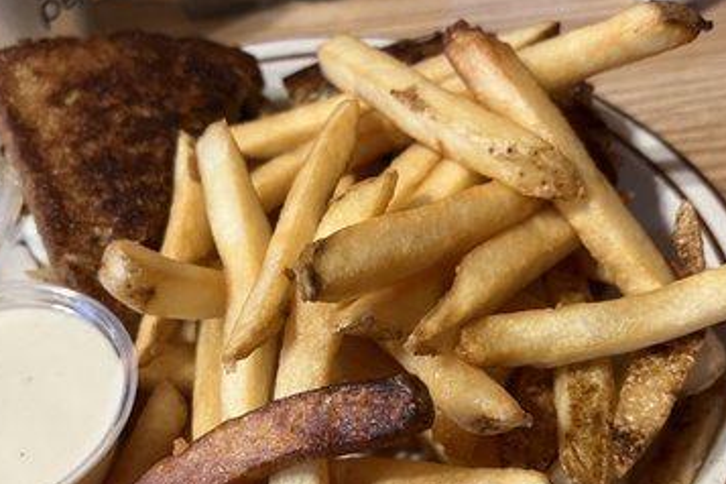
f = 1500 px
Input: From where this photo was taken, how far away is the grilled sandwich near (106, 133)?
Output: 40.8cm
